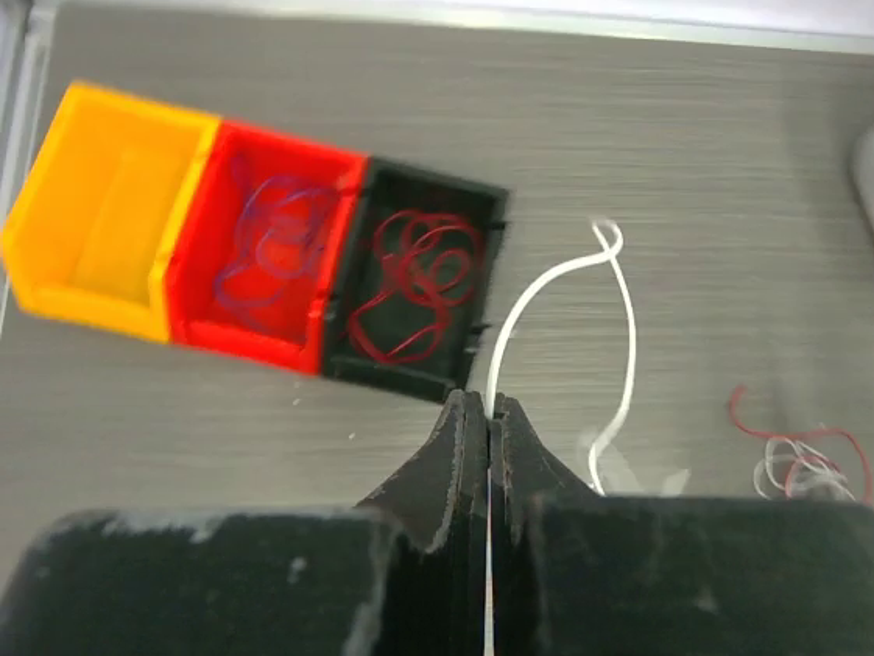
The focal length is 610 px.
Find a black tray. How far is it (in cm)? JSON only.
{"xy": [396, 187], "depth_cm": 51.8}
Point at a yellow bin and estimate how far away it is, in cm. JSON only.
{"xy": [95, 222], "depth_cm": 52.9}
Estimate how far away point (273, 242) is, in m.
0.546
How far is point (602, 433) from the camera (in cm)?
54.6
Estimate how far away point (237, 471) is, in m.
0.502
